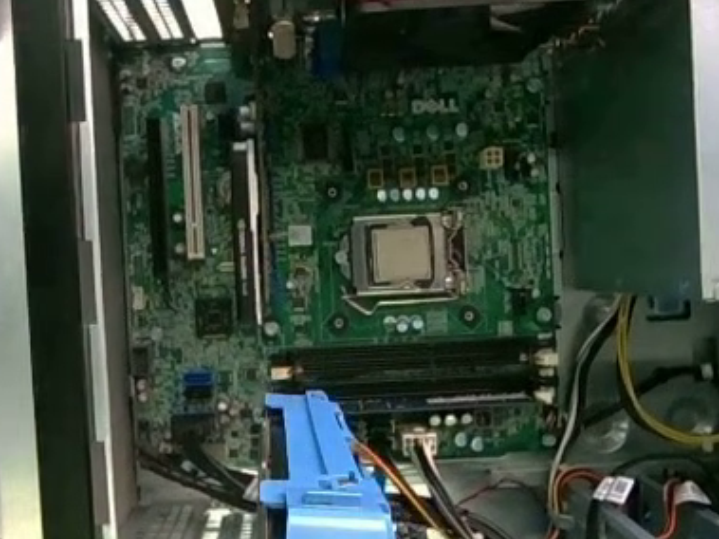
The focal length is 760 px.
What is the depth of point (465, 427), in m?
0.430
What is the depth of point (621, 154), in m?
0.355
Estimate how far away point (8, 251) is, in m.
0.454
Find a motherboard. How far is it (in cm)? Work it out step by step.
Pixel: (340, 234)
Edges: (125, 258), (550, 245)
Size in the image = sqrt((550 - 125)^2 + (258 - 245)^2) = 425 px
Actual size ≈ 24.3 cm
Distance = focal length * actual size / size in the image = 760 * 24.3 / 425 = 43.5 cm
